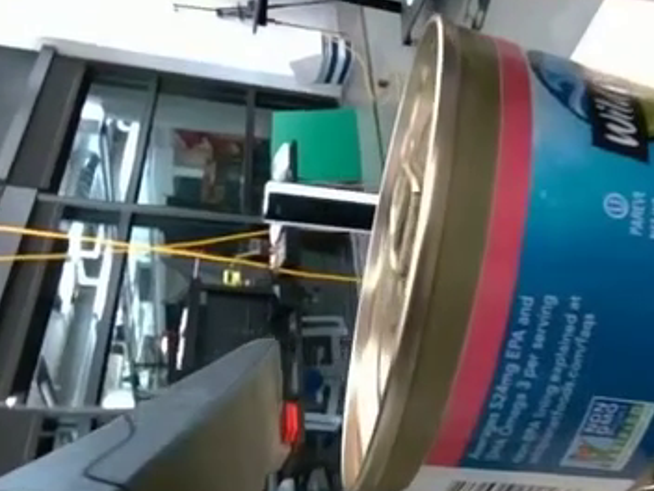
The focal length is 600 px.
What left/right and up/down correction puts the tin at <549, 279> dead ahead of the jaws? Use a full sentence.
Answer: Lining up the fingers on the tin at <549, 279> means moving them 8 mm to the right and 26 mm up.
